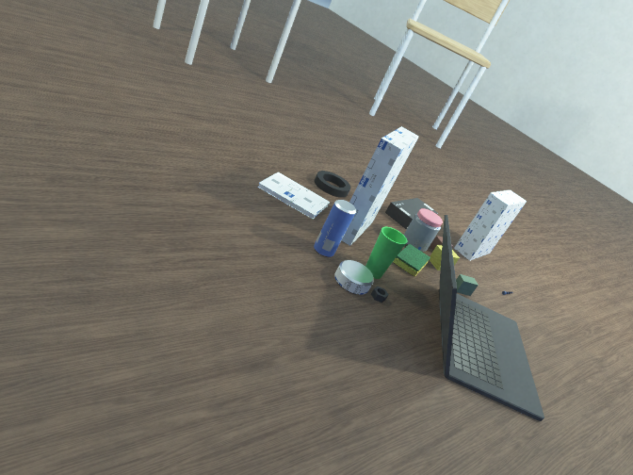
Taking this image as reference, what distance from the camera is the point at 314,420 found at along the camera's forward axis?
731mm

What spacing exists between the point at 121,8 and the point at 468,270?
1.875m

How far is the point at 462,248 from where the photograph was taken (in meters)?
1.451

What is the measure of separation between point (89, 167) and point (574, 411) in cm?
116.7

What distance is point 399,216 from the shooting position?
1.450 metres

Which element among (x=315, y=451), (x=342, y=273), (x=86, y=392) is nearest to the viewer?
(x=86, y=392)

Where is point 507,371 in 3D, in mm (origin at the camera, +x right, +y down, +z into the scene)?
(411, 289, 1016)

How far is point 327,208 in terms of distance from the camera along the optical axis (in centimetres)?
134.5

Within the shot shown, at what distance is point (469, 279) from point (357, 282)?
1.241 ft

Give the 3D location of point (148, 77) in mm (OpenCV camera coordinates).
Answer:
(-554, -528, 1616)

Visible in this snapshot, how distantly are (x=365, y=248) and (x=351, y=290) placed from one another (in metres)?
0.225

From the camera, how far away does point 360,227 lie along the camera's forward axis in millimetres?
1196

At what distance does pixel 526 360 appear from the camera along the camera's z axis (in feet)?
3.550

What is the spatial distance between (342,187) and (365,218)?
32.1 centimetres

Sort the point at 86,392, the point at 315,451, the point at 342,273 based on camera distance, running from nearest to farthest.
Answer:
the point at 86,392 → the point at 315,451 → the point at 342,273

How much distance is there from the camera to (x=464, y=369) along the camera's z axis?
3.152 ft

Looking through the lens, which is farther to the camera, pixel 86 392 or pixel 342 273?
pixel 342 273

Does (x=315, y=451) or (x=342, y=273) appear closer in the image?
(x=315, y=451)

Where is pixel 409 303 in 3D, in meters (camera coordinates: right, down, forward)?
(0.217, 0.154, 1.107)

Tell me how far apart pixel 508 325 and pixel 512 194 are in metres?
0.461

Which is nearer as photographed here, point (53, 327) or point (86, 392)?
point (86, 392)

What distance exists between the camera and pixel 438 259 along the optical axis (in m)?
1.304

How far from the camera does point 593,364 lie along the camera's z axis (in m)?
1.219
